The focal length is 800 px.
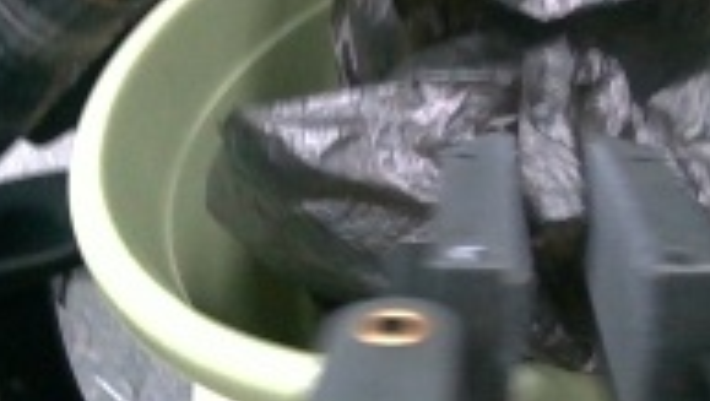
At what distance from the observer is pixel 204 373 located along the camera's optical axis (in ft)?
0.470

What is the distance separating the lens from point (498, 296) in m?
0.078

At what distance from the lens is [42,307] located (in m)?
0.586

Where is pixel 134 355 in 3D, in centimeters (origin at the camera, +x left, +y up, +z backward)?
(36.0, -25.5, -142.0)

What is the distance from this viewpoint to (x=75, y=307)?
155.3cm

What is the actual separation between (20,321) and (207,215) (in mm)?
388

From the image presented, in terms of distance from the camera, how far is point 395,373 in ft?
0.213

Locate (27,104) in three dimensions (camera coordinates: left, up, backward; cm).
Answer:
(15.3, 4.6, -40.0)

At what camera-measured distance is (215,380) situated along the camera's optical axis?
5.45 inches

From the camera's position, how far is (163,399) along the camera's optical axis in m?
1.335

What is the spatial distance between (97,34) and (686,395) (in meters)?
0.344

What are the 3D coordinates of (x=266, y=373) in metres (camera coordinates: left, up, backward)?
(0.013, -0.027, -0.131)

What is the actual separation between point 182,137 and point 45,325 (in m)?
0.405

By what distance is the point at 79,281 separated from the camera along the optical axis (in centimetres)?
159.6

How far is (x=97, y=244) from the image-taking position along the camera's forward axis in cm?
17.6
